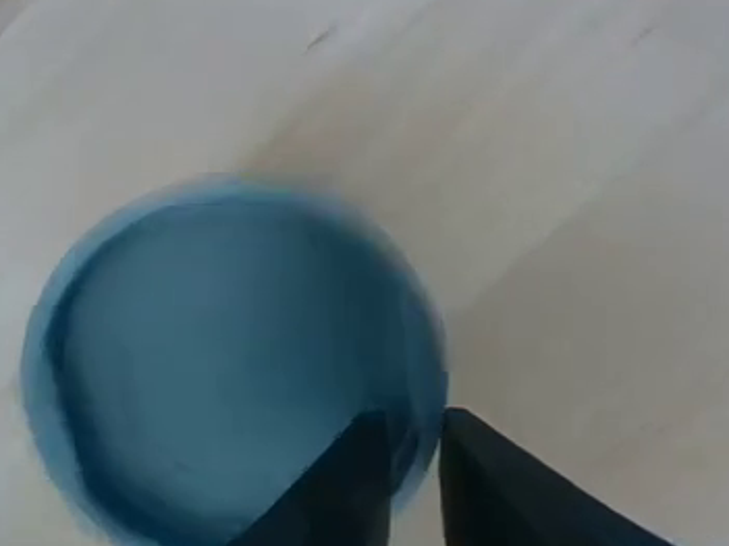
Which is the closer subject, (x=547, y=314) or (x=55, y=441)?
(x=55, y=441)

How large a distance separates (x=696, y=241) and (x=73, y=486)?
0.415 feet

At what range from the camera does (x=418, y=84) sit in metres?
0.128

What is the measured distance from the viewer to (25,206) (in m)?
0.128

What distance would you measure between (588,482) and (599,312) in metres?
0.038

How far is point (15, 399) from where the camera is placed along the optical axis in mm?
134

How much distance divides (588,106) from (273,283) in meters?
0.069

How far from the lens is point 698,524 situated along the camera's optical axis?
14.8 centimetres

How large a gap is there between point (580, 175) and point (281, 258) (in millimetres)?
62

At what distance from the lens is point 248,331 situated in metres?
0.112

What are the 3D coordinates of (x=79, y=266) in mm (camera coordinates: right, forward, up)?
(-48, 111, 1)

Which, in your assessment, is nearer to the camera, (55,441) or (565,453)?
(55,441)

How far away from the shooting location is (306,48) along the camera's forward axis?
0.414ft

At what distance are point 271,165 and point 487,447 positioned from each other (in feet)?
0.227

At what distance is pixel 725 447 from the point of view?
5.71 inches

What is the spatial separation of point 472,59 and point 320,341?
0.060 m

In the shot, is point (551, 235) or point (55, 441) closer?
point (55, 441)

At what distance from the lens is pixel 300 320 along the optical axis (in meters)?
0.112

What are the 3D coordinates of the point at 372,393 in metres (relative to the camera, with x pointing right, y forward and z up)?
(0.001, 0.112, -0.020)

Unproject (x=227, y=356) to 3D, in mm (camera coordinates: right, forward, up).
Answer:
(-23, 112, -14)

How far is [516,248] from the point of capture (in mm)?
135
